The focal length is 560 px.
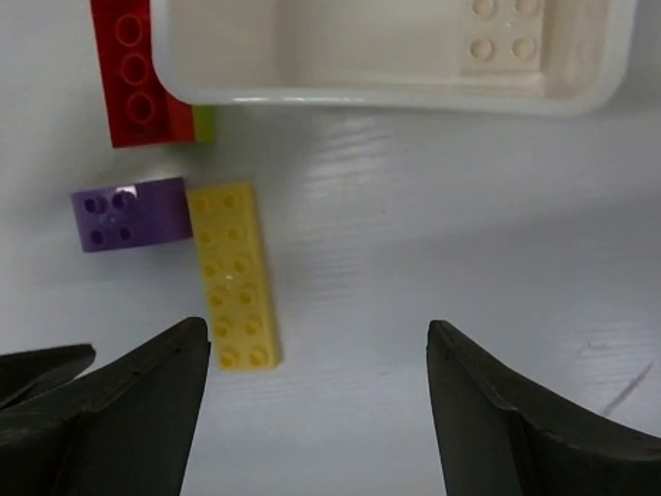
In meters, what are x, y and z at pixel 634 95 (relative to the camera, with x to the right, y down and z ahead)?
(0.128, -0.064, 0.232)

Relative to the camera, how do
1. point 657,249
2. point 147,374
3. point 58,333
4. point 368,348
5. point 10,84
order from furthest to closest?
point 58,333 > point 10,84 > point 368,348 > point 657,249 > point 147,374

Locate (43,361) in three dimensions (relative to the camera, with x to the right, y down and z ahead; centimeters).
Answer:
(-10.7, 4.2, 20.7)

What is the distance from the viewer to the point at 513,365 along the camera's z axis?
26.4cm

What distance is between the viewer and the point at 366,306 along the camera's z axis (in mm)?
276

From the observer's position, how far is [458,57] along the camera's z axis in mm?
229

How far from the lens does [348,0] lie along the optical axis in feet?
0.825

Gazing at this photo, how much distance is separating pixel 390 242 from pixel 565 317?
0.088m

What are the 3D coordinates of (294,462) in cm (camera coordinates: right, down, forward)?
(-1.9, 11.7, 30.1)

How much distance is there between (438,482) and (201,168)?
7.94 inches

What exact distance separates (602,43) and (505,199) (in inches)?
4.11

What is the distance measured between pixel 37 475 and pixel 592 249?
0.780ft

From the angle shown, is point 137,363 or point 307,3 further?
point 307,3

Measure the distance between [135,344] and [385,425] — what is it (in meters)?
0.145

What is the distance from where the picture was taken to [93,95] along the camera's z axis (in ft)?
0.957

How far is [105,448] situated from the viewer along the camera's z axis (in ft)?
0.280

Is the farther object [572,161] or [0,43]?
[0,43]

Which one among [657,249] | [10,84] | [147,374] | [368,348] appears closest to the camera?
[147,374]

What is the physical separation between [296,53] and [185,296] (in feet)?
0.449

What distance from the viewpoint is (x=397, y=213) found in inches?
10.43

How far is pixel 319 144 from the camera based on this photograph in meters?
0.268

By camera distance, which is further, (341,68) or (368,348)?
(368,348)

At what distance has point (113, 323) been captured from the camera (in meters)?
0.313
